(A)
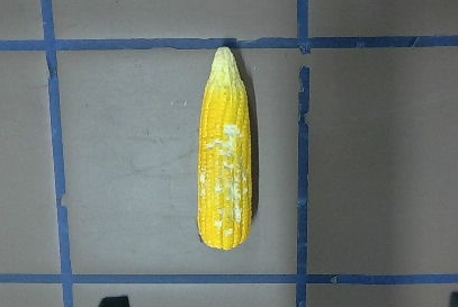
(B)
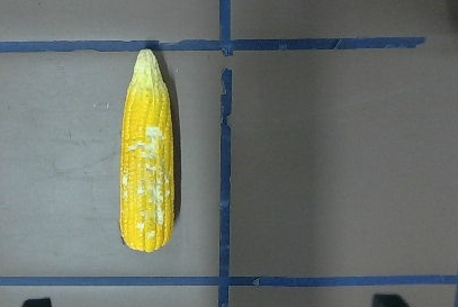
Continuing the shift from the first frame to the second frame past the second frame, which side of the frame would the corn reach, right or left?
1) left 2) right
1
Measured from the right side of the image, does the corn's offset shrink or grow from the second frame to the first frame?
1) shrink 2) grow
1
